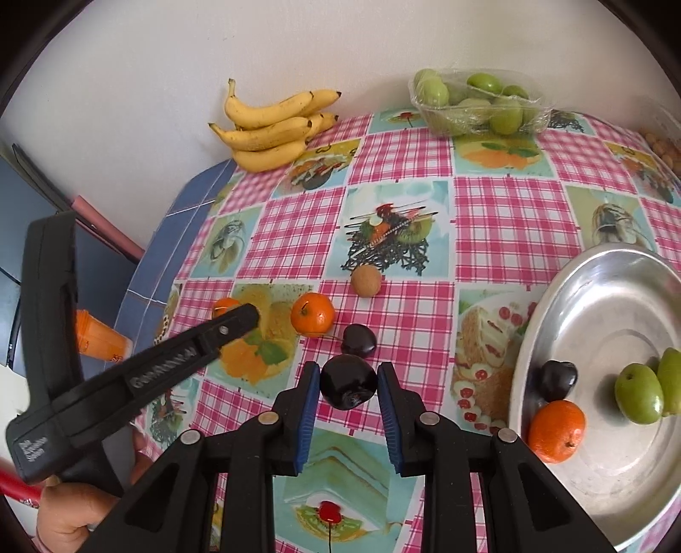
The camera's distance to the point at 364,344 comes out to 7.4 inches.
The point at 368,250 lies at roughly 9.6 inches from the camera.
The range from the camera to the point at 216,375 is 10.0 inches.
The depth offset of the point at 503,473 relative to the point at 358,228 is -8.4 inches.
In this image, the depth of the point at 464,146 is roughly 10.0 inches.
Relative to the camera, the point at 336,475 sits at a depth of 6.6 inches.
